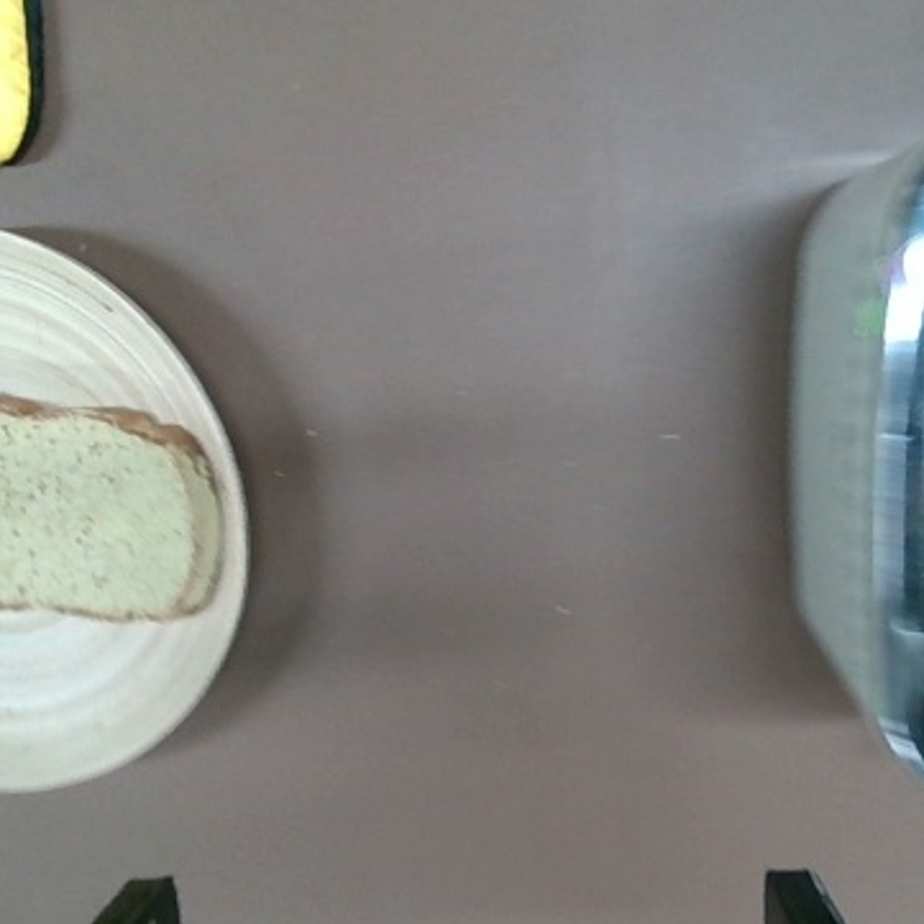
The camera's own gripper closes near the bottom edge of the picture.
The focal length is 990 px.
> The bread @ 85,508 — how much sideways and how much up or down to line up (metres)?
0.218 to the left and 0.032 up
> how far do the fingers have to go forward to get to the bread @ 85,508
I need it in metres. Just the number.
0.349
